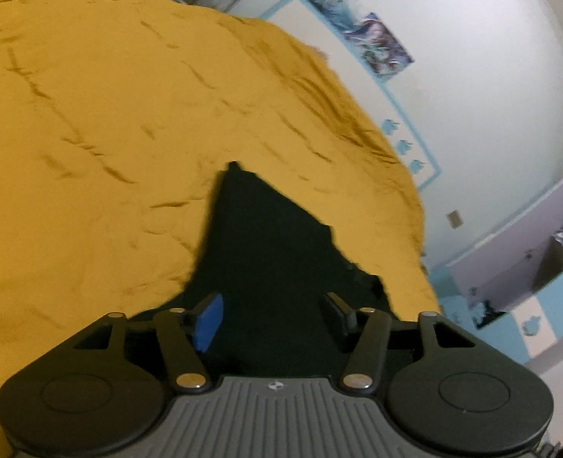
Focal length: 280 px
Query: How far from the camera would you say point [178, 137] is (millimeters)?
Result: 300
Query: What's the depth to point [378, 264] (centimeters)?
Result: 67.0
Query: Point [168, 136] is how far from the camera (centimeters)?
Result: 28.4
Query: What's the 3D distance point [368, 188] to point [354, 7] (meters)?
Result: 1.207
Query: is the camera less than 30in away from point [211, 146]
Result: yes
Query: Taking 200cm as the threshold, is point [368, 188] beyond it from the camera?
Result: no
